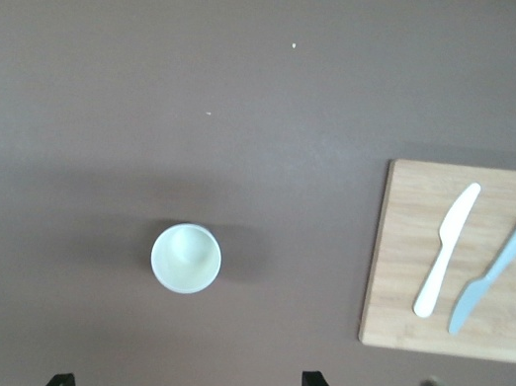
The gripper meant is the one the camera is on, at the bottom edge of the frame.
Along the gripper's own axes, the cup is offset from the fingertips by 2.2 centimetres to the left, 0.5 centimetres up and 33.0 centimetres forward.
